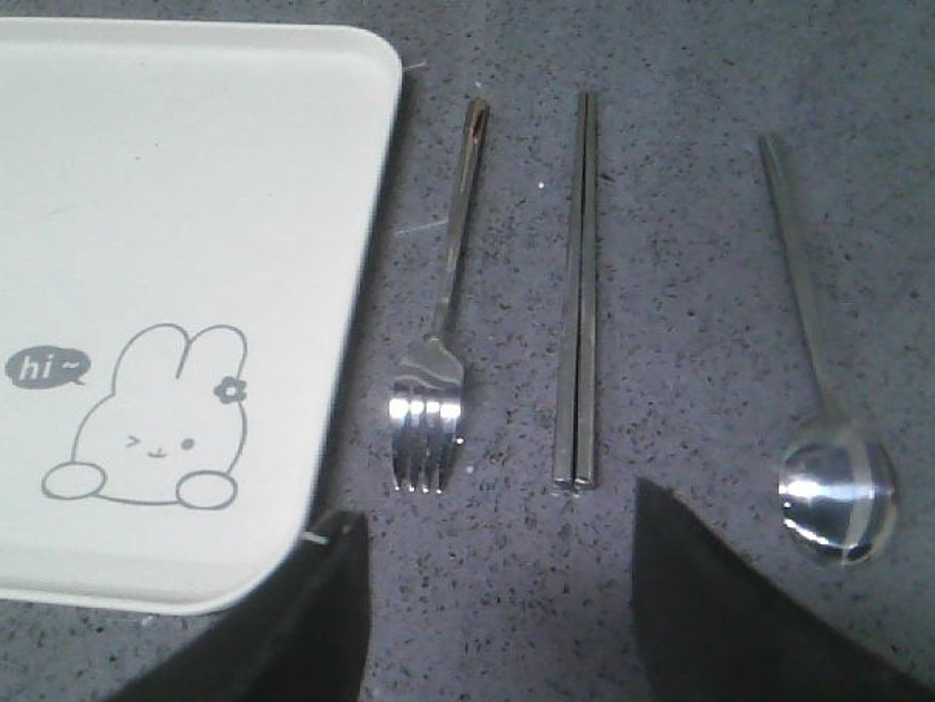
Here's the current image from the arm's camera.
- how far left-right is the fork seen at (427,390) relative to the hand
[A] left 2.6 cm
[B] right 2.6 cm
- A
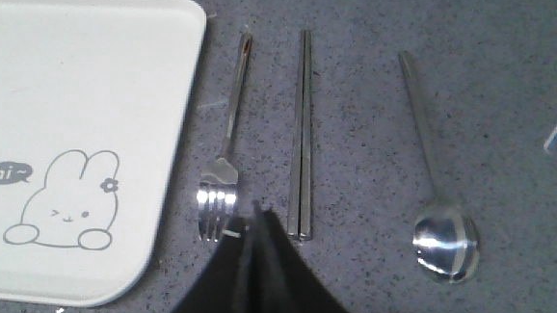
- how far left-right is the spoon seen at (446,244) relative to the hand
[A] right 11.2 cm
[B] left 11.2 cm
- A
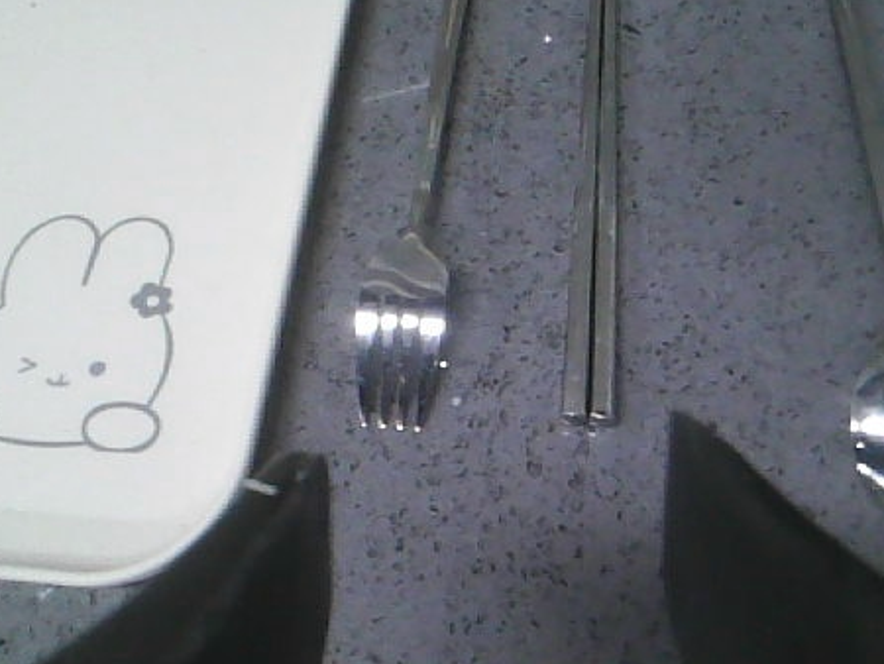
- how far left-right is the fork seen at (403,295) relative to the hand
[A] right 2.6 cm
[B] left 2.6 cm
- B
